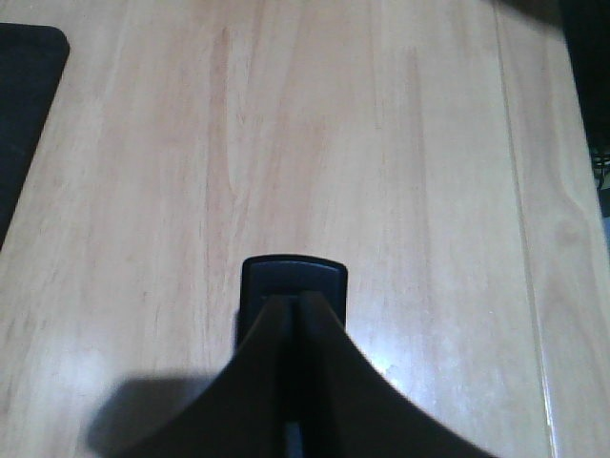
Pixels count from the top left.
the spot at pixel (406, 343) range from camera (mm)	213
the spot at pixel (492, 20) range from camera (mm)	280
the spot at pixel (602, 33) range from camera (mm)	268
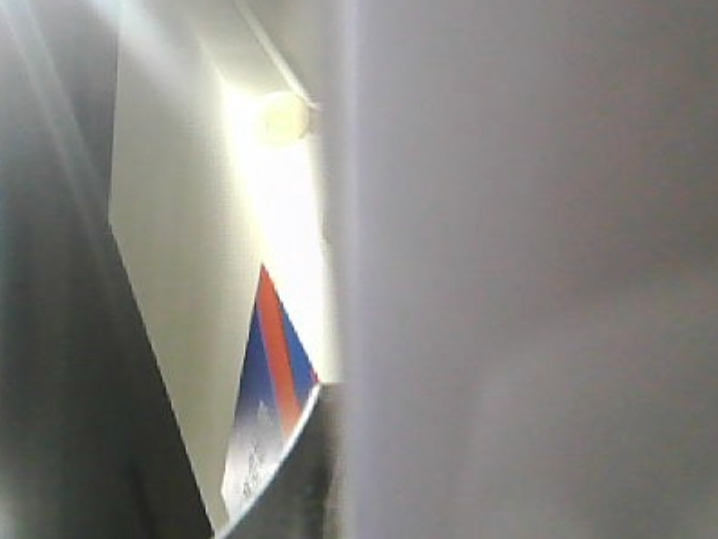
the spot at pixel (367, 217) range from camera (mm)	61
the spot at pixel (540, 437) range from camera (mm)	69
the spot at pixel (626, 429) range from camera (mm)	73
